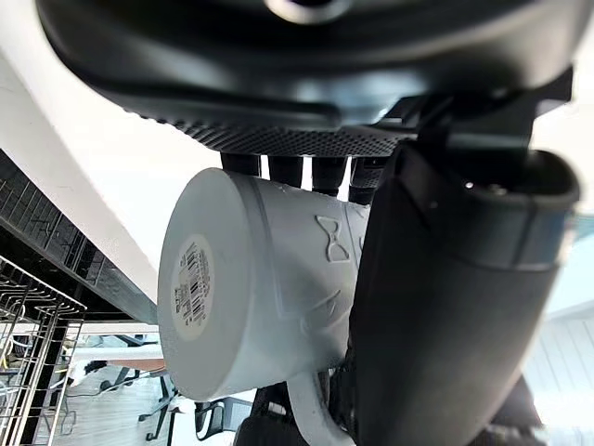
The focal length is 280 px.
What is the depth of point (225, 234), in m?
0.080
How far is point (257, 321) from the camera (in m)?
0.070
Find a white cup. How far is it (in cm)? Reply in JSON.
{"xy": [251, 279], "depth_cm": 7.0}
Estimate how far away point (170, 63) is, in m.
0.042
